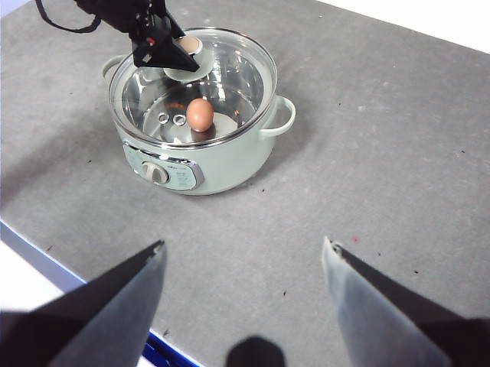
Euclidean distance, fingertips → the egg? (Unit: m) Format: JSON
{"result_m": 0.410}
